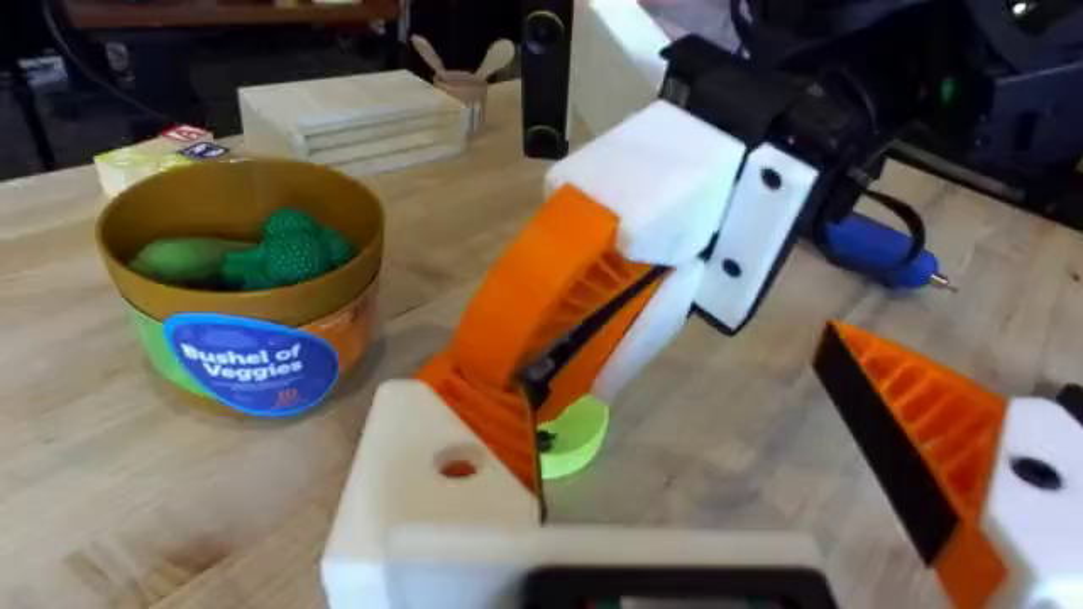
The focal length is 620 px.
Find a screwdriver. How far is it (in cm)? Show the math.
Location: (867, 244)
Endpoints: (881, 284), (902, 234)
Span in pixels = √((902 − 881)² + (284 − 234)²) = 54 px
True span ≈ 4.8 cm
Depth = focal length × true span ÷ span in pixels = 620 × 4.8 ÷ 54 = 55.1 cm
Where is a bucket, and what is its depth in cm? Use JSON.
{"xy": [258, 347], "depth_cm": 29.6}
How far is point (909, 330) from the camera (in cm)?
52.1
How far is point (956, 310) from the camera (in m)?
0.562
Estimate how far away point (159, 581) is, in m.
0.269
